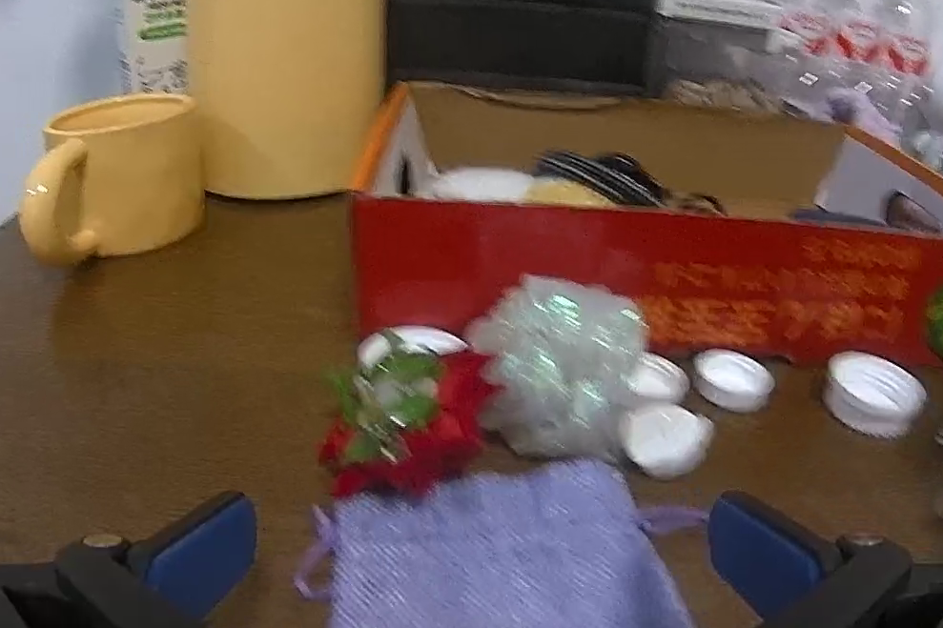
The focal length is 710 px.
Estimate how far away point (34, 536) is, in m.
0.189
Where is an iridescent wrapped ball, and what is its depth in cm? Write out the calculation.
Location: (565, 368)
Edges: (534, 458), (569, 281)
Span in the image = √((569 - 534)² + (458 - 281)²) = 180 px
Physical span ≈ 5.9 cm
Depth = focal length × physical span / span in the image = 710 × 5.9 / 180 = 23.3 cm
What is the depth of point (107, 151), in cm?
33.8
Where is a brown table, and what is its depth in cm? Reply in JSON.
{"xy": [41, 411], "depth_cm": 24.4}
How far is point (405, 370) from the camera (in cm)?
21.4
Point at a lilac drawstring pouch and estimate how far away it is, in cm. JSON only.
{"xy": [503, 592], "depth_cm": 18.2}
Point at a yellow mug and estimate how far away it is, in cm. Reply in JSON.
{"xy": [117, 177], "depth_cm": 34.7}
